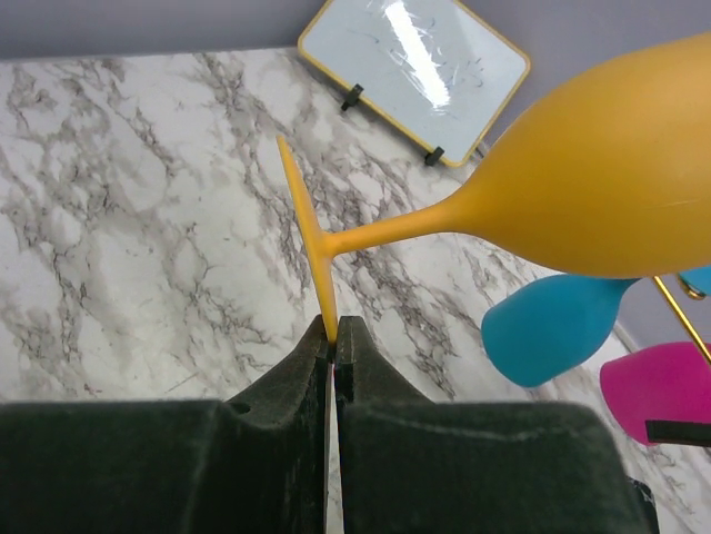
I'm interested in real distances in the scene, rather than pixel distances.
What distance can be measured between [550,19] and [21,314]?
0.727 metres

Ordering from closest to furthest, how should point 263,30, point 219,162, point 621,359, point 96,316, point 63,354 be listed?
point 63,354, point 96,316, point 621,359, point 219,162, point 263,30

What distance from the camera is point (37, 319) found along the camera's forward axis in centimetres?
35.6

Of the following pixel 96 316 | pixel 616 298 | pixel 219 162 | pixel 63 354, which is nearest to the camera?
pixel 616 298

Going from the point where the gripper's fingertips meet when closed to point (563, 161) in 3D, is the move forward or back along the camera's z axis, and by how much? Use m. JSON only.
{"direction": "back", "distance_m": 0.021}

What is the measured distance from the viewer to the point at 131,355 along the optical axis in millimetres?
372

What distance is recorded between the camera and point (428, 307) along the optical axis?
530 millimetres

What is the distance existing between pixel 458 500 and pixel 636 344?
30.32 inches

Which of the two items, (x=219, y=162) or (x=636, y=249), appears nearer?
(x=636, y=249)

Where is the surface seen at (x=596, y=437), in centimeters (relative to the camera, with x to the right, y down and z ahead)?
(1.8, 1.3, 3.3)

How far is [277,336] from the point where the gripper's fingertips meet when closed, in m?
0.298

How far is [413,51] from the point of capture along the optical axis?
2.097 ft

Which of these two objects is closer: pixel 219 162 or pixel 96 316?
pixel 96 316

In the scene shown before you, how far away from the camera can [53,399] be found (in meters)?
0.335

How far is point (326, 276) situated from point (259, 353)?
11.99 inches

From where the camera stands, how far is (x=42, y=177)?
0.414 meters

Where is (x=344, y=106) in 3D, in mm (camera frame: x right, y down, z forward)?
(-18, -232, 624)

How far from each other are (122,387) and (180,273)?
11.7 centimetres

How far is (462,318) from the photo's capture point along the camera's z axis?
544 millimetres

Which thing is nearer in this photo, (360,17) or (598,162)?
(598,162)

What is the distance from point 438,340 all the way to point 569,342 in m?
0.193

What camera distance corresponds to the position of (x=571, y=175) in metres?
0.128

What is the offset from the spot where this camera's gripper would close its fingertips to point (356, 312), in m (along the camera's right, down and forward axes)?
(0.005, 0.029, 0.336)

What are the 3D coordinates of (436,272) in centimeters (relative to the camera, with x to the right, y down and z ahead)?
(10.1, 0.4, 56.3)

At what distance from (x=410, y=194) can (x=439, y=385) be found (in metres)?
0.268

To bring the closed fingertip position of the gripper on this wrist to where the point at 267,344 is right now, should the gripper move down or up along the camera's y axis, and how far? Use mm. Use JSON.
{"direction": "down", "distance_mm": 55}

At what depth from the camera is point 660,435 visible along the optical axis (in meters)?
0.240
